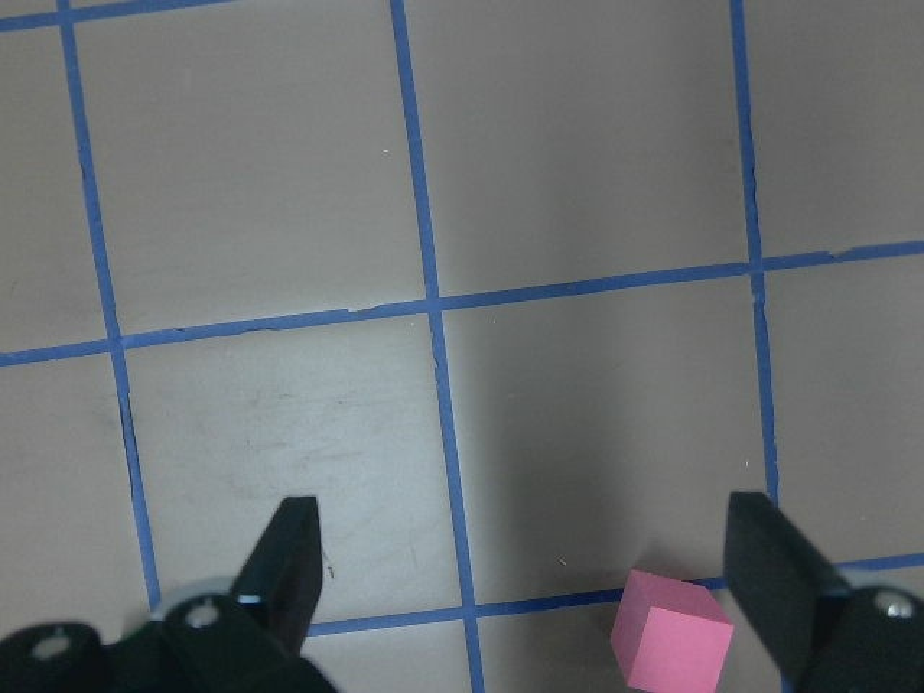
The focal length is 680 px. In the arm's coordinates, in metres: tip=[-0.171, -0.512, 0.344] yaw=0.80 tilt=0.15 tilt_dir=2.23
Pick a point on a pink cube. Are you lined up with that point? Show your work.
Pink cube: at (672, 631)
Where the gripper would land: (491, 368)
Error right in the image ≈ 0.118 m
Error up in the image ≈ -0.174 m
Image right, in the arm's axes = (cos(yaw), sin(yaw)) = (cos(0.80), sin(0.80)) = (0.697, 0.717)
Image up, in the arm's axes = (-sin(yaw), cos(yaw)) = (-0.717, 0.697)
Move = error right × image right + error up × image up = 0.118 × (0.697, 0.717) + (-0.174) × (-0.717, 0.697) = (0.207, -0.037) m
Target = tip + move = (-0.171, -0.512) + (0.207, -0.037) = (0.036, -0.549) m
Distance to move = √(0.207² + (-0.037)²) = 0.210 m
Lined up (within 0.02 m)? 0.210 ≥ 0.02, so no
